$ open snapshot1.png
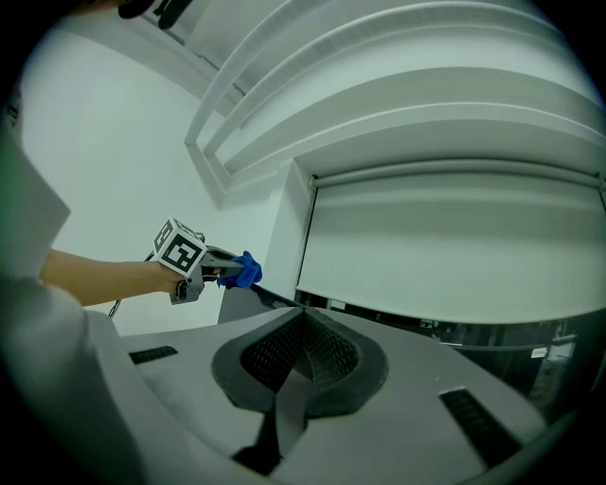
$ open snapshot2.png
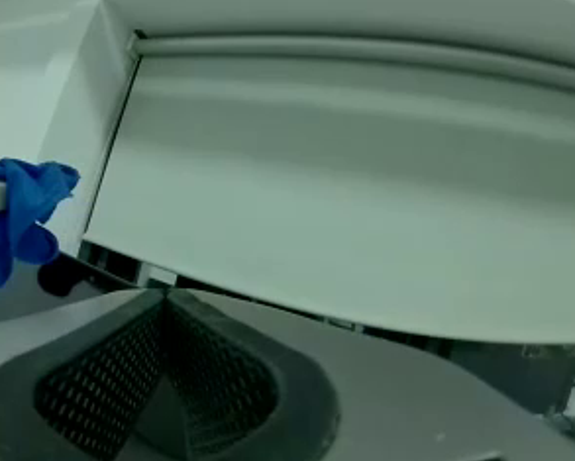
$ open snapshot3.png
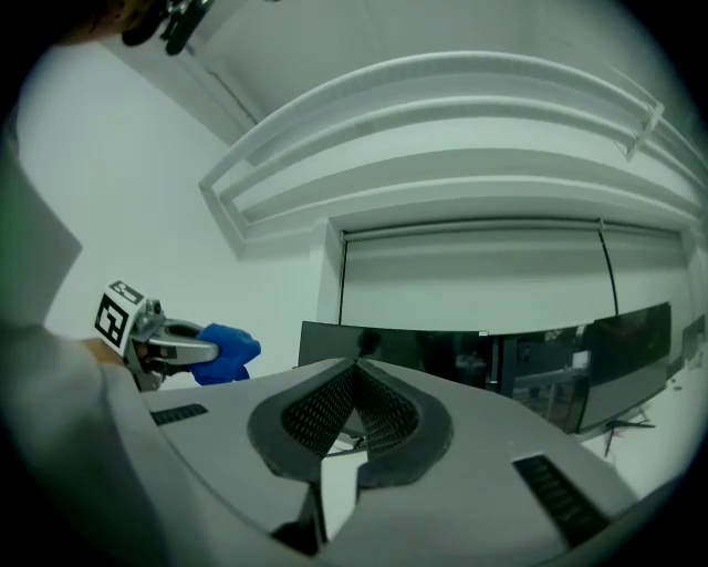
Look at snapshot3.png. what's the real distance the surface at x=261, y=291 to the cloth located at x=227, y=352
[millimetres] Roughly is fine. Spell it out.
Nine hundred ninety-one millimetres.
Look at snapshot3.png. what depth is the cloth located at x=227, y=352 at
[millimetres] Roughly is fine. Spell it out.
One hundred ninety-eight millimetres.
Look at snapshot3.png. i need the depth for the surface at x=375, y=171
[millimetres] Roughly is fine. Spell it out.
Eight hundred thirty-eight millimetres.
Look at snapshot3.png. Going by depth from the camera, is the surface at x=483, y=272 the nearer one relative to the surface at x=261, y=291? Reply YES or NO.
YES.
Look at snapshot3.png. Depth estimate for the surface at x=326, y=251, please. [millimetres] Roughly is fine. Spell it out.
Nine hundred thirty-nine millimetres.
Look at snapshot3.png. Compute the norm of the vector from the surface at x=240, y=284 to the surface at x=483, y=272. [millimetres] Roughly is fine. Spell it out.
One thousand six hundred sixty-seven millimetres.
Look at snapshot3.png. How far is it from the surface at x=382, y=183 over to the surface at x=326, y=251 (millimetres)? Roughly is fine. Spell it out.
Five hundred nineteen millimetres.
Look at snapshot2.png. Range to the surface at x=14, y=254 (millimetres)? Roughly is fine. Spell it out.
One hundred seventy-one millimetres.
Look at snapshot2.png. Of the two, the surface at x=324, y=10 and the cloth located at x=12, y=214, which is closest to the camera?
The cloth located at x=12, y=214.
